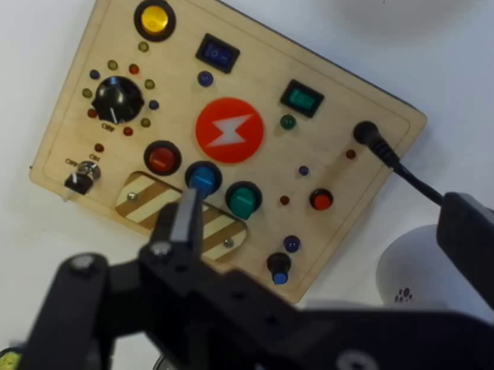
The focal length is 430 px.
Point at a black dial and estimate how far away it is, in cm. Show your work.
Pixel: (117, 99)
Edge pixels: (95, 93), (141, 107)
Size in pixels = √((141 - 95)² + (107 - 93)²) = 48 px
Real size ≈ 2.6 cm
Depth = focal length × real size / size in pixels = 430 × 2.6 / 48 = 23.3 cm
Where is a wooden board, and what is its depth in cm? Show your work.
Pixel: (171, 98)
Edge pixels: (72, 62), (358, 219)
Size in pixels = √((358 - 72)² + (219 - 62)²) = 326 px
Real size ≈ 18.9 cm
Depth = focal length × real size / size in pixels = 430 × 18.9 / 326 = 24.9 cm
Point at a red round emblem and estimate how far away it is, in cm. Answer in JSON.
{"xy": [229, 130], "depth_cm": 24.9}
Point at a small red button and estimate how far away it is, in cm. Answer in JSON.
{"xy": [321, 200], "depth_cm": 25.6}
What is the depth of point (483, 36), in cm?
25.2
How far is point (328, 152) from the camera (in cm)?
25.1
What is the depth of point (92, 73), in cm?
24.2
